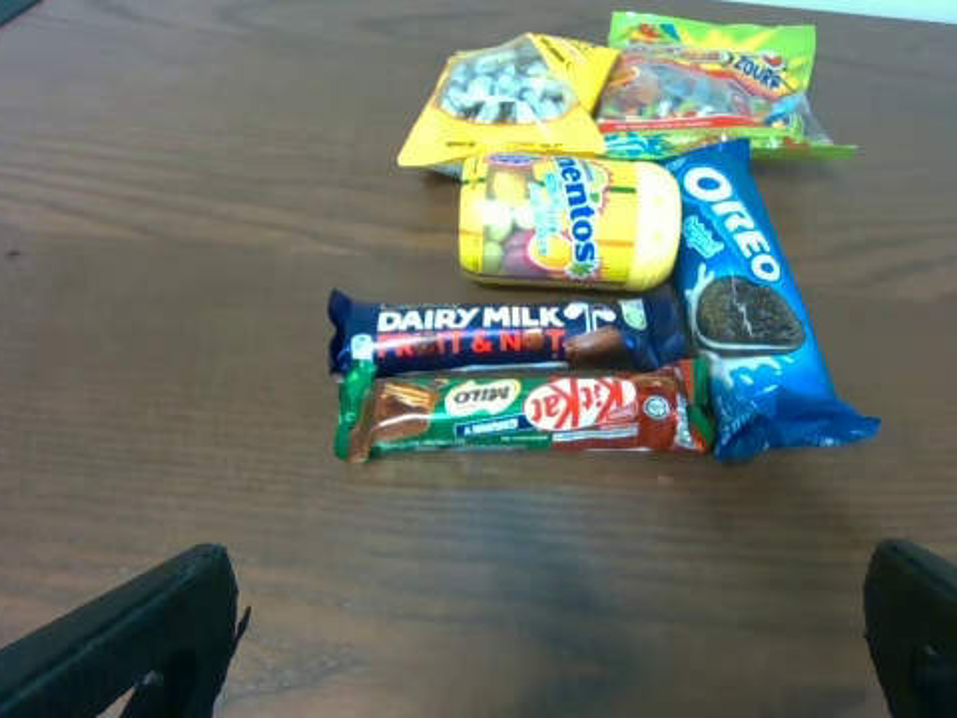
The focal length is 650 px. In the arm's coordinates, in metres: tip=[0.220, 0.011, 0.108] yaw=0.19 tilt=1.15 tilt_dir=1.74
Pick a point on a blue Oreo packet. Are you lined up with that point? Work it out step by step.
Blue Oreo packet: at (778, 407)
Where the gripper would land if it went straight down: below the picture
Error right in the picture ≈ 0.085 m
Error up in the picture ≈ 0.097 m
Picture right, in the arm's axes = (cos(yaw), sin(yaw)) = (cos(0.19), sin(0.19)) = (0.982, 0.189)
Picture up, in the arm's axes = (-sin(yaw), cos(yaw)) = (-0.189, 0.982)
Move = error right * picture right + error up * picture up = 0.085 * (0.982, 0.189) + 0.097 * (-0.189, 0.982) = (0.065, 0.111) m
Target = tip + move = (0.220, 0.011) + (0.065, 0.111) = (0.285, 0.122) m
Length of the move = sqrt(0.065^2 + 0.111^2) = 0.129 m
Lined up (within 0.02 m)? 0.129 >= 0.02, so no
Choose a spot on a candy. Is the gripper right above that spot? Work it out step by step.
Candy: at (633, 411)
Where the gripper would land if it went straight down: below the picture
Error right in the picture ≈ 0.038 m
Error up in the picture ≈ 0.102 m
Picture right, in the arm's axes = (cos(yaw), sin(yaw)) = (cos(0.19), sin(0.19)) = (0.982, 0.189)
Picture up, in the arm's axes = (-sin(yaw), cos(yaw)) = (-0.189, 0.982)
Move = error right * picture right + error up * picture up = 0.038 * (0.982, 0.189) + 0.102 * (-0.189, 0.982) = (0.018, 0.107) m
Target = tip + move = (0.220, 0.011) + (0.018, 0.107) = (0.238, 0.118) m
Length of the move = sqrt(0.018^2 + 0.107^2) = 0.109 m
Lined up (within 0.02 m)? 0.109 >= 0.02, so no
